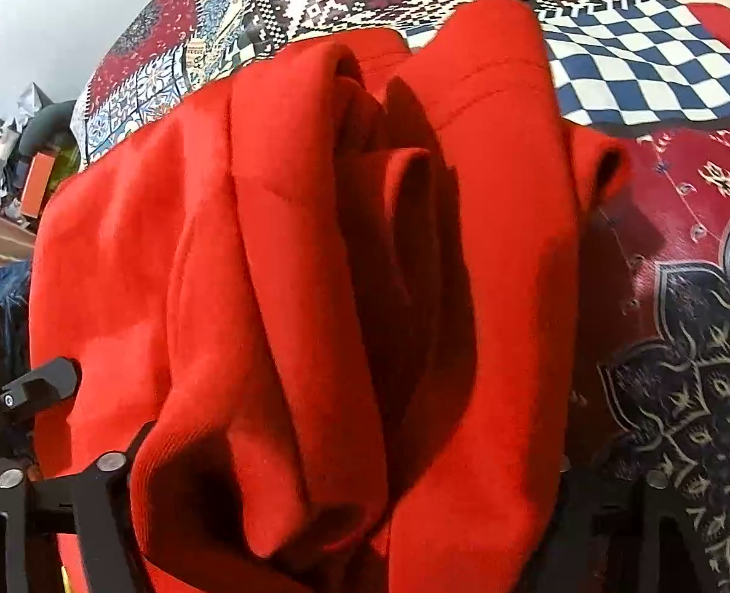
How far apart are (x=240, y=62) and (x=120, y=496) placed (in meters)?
0.298

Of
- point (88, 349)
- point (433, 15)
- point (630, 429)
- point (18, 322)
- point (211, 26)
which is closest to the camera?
point (630, 429)

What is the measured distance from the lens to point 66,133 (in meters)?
1.065

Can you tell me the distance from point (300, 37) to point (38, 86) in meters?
1.674

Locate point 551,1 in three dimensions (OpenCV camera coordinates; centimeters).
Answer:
(10.6, -15.6, 13.7)

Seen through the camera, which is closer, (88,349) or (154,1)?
(88,349)

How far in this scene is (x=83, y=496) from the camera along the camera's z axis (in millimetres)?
54

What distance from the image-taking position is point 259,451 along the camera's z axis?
0.206ft

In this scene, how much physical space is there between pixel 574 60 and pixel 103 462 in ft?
0.634

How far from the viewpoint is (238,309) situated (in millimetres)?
64

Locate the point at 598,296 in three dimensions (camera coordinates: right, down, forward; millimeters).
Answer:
(64, 0, 89)

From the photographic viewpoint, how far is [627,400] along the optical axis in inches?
3.16

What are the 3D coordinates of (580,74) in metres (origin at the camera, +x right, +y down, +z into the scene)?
(0.080, -0.079, 0.103)

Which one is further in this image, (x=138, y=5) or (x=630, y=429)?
(x=138, y=5)

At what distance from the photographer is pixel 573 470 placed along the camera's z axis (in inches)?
2.83

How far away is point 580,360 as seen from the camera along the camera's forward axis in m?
0.091

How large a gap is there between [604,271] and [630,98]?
0.066m

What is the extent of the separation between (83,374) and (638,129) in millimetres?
226

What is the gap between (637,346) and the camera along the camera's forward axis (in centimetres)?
8.1

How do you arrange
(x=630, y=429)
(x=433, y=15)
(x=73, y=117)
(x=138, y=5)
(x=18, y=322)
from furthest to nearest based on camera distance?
(x=138, y=5)
(x=73, y=117)
(x=18, y=322)
(x=433, y=15)
(x=630, y=429)

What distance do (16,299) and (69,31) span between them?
131.8cm

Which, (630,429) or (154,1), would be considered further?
(154,1)

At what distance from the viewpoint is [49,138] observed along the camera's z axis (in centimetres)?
98.8
